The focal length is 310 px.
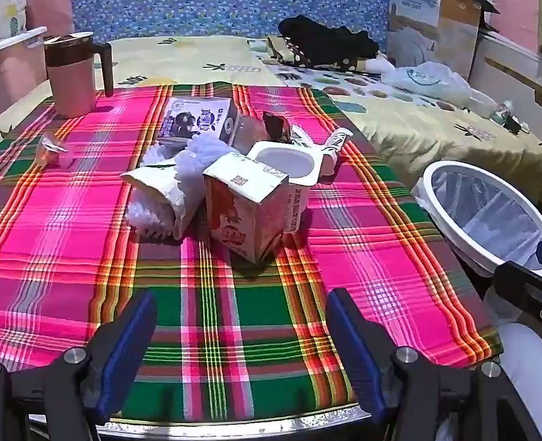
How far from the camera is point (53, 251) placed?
0.719ft

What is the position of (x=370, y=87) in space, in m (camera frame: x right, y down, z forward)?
(0.356, -0.460, 0.989)

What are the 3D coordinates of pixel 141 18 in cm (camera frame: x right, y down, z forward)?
(-60.0, -97.0, 117.5)

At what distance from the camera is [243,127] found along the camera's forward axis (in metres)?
0.307

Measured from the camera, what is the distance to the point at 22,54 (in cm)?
71.0

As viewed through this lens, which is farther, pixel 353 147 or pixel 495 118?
pixel 495 118

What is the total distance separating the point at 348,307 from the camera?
101mm

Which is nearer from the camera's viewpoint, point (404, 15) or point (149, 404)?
point (149, 404)

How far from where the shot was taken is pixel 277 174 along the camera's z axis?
0.212 metres

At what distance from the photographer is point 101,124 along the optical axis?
40.1cm

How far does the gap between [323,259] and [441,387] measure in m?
0.188

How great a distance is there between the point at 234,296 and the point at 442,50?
142.3cm

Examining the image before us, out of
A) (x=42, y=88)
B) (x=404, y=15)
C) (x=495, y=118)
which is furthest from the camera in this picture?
(x=404, y=15)

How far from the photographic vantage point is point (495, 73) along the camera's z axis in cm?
107.5

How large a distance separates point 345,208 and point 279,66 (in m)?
0.939

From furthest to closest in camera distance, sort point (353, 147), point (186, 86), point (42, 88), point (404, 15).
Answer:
point (404, 15)
point (42, 88)
point (186, 86)
point (353, 147)

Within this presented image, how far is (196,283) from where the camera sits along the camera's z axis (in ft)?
0.730

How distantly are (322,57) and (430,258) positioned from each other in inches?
41.90

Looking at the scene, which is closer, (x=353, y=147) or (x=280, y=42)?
(x=353, y=147)

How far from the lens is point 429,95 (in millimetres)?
1033

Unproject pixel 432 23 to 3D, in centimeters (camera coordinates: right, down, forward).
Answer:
(72.4, -83.6, 101.6)

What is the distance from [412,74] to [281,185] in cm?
115.2

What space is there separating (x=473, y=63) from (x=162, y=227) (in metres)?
1.671
